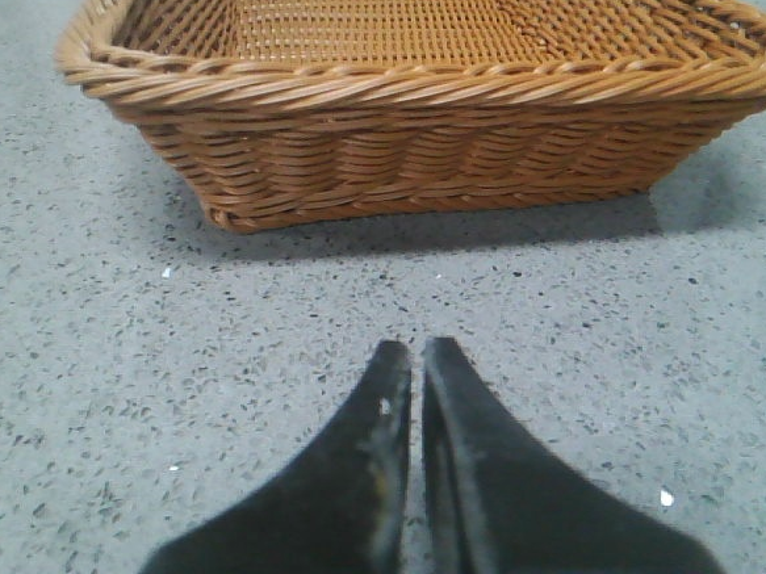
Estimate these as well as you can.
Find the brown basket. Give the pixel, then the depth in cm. (430, 89), 18cm
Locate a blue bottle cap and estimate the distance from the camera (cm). I can't spot any blue bottle cap.
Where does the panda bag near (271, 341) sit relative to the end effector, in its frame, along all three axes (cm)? I can't see the panda bag here.
